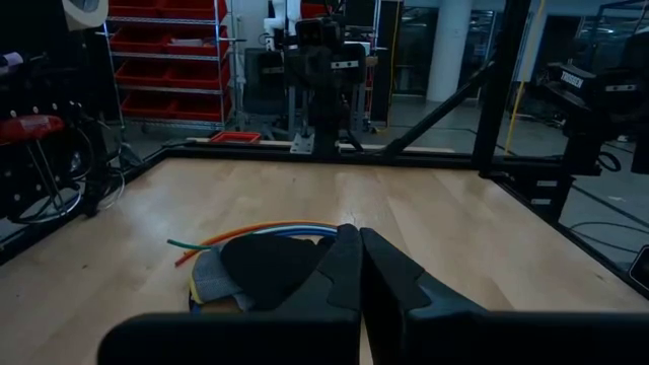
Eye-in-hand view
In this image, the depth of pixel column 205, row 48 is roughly 316.6 cm.
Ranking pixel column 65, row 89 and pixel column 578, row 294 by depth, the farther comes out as pixel column 65, row 89.
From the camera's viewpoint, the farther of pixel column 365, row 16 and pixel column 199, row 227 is pixel column 365, row 16.
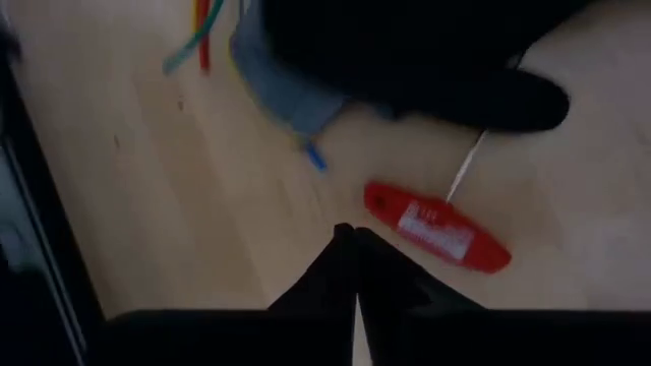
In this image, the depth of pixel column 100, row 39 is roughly 25.1 cm.
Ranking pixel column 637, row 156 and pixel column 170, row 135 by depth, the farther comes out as pixel column 170, row 135.
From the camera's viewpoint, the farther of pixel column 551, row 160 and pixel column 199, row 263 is pixel column 199, row 263.
